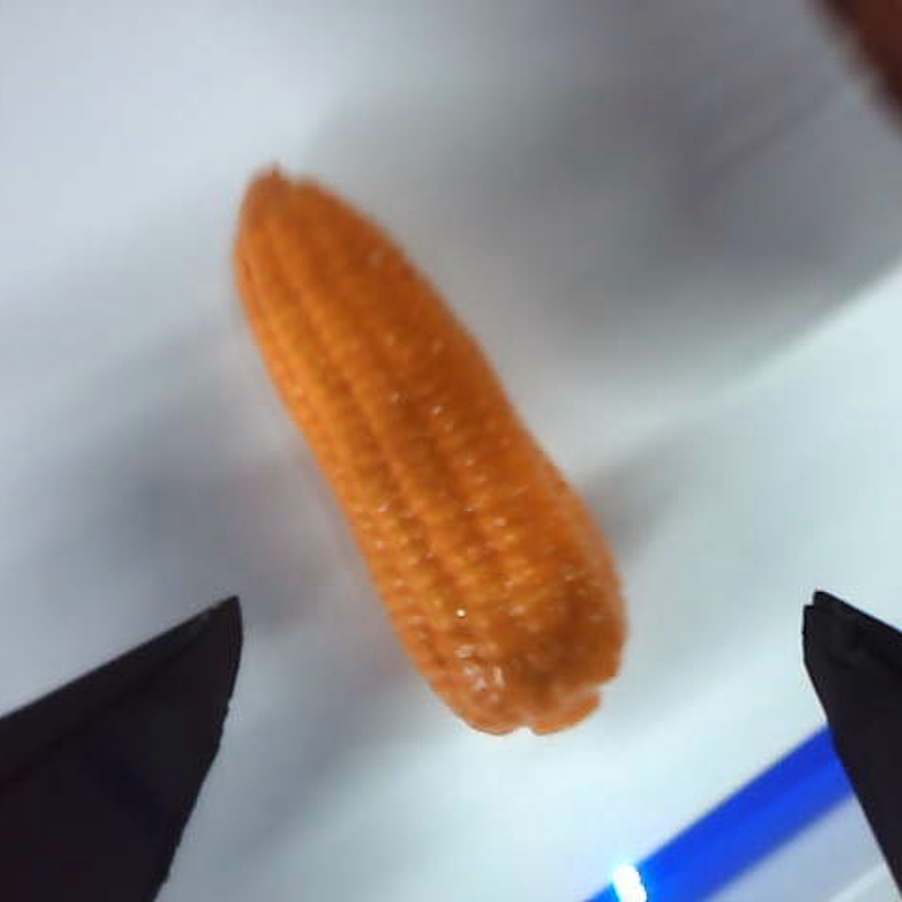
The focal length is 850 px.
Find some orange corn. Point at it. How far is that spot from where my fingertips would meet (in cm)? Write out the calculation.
Where the fingertips would meet: pixel (526, 624), depth ≈ 13.3 cm
Orange corn: pixel (485, 555), depth ≈ 15.4 cm
Forward = object depth - fingertip depth = 15.4 - 13.3 = 2.1 cm
Right of the fingertips ≈ -0.7 cm
Down from the fingertips ≈ -0.8 cm
Straight-line distance = sqrt(forward^2 + right^2 + down^2) = sqrt(2.1^2 + (-0.7)^2 + (-0.8)^2) = 2.4 cm
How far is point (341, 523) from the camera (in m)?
0.21
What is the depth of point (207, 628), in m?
0.12
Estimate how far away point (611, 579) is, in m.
0.17
